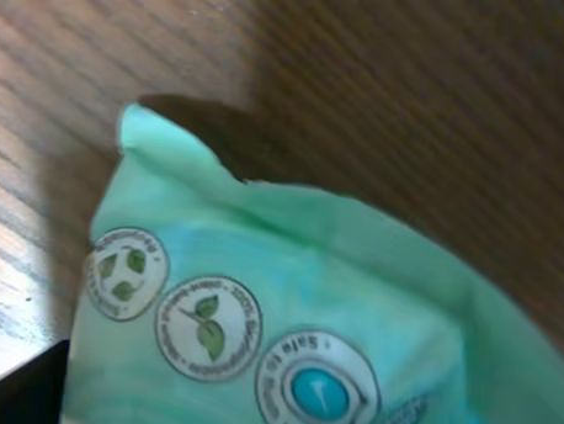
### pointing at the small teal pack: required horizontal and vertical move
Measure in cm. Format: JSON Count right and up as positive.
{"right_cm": 1.1, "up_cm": 3.0}

